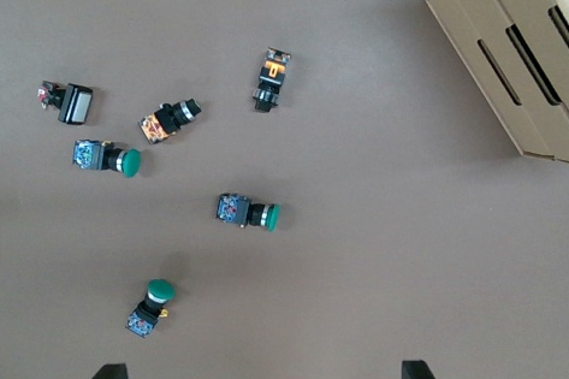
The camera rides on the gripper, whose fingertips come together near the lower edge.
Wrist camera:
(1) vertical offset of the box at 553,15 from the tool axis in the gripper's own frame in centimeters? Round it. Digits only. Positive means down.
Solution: -18
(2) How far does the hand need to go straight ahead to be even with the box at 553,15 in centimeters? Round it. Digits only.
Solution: 22
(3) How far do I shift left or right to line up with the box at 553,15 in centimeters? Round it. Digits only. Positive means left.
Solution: -22
